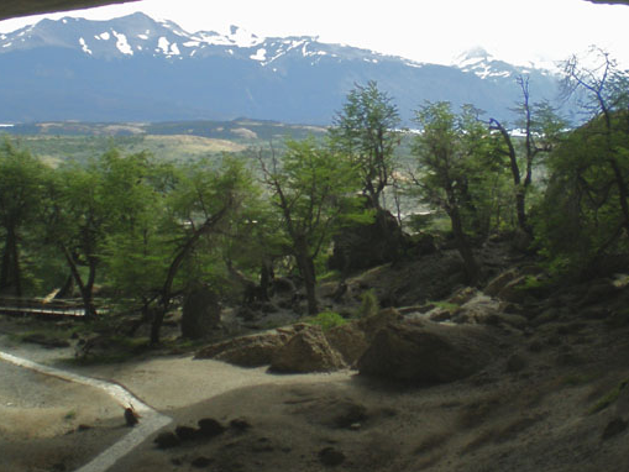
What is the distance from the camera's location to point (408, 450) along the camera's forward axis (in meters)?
14.2

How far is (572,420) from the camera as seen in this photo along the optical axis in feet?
41.0

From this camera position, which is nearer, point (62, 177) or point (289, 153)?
point (289, 153)

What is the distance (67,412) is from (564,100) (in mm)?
20755

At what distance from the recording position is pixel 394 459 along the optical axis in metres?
13.9

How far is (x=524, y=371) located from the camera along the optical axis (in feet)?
59.3

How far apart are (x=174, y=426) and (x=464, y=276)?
23.0 meters

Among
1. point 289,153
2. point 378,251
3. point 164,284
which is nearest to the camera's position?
point 164,284

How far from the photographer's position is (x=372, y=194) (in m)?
47.8

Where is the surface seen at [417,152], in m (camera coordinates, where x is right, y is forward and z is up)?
(6.19, 42.33, 5.03)

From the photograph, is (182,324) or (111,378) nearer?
(111,378)

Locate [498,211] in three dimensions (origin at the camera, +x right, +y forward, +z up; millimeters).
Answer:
(11383, 43495, 1506)

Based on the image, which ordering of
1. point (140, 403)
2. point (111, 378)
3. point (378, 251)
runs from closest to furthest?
point (140, 403), point (111, 378), point (378, 251)

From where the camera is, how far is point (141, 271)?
35.1 m

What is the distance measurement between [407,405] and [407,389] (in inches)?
65.6

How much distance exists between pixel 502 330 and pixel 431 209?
26.2m

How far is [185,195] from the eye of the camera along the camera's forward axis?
36.4 meters

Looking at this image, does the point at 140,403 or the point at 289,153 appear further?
the point at 289,153

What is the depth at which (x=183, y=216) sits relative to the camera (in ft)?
120

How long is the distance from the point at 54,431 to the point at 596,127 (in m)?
20.1

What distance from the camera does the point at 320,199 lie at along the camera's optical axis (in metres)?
38.3

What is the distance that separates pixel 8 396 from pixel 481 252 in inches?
1050

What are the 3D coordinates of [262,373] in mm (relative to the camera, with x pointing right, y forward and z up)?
(-1689, 23725, -4509)
